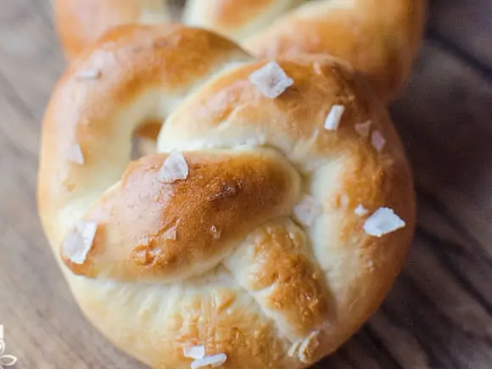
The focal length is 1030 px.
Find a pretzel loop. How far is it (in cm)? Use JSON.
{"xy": [219, 204], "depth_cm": 23.5}
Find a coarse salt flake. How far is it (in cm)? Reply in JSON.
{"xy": [271, 80], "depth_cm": 24.5}
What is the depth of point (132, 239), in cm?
23.6
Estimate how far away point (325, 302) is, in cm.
24.0
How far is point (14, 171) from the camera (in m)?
0.30
